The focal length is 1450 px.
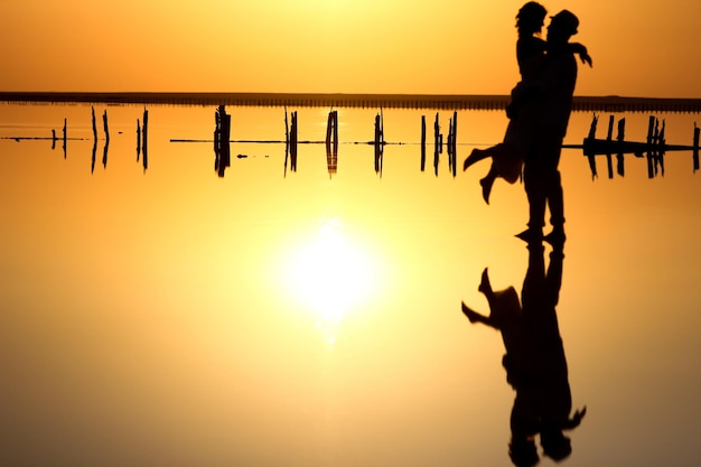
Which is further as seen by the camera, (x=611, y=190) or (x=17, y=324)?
(x=611, y=190)

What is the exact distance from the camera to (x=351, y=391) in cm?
582

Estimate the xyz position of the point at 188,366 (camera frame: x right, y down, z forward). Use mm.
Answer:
(-708, 583, 6340)

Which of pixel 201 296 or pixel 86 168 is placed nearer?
pixel 201 296

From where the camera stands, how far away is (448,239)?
12.9 meters

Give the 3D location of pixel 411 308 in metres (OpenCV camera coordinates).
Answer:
(0.35, 0.43, 8.32)

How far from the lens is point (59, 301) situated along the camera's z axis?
8562mm

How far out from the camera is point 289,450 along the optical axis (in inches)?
189

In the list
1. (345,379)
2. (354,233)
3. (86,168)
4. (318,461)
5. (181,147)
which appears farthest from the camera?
(181,147)

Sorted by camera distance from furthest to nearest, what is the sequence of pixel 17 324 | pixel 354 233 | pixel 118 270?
pixel 354 233 > pixel 118 270 > pixel 17 324

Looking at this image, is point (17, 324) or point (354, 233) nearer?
point (17, 324)

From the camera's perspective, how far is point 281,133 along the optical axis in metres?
58.5

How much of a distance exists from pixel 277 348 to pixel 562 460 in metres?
2.40

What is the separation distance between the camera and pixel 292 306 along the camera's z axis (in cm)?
833

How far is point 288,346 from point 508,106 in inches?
245

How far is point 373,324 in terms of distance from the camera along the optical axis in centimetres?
769

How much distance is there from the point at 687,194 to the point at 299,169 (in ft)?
32.2

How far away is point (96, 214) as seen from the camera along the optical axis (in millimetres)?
15195

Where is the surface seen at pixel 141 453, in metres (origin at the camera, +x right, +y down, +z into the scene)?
(-0.68, 0.71, 4.70)

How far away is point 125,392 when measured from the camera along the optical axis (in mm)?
5723

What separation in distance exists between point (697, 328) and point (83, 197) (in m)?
11.5

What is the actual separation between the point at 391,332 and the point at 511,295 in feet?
5.94

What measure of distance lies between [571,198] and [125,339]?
12797 millimetres
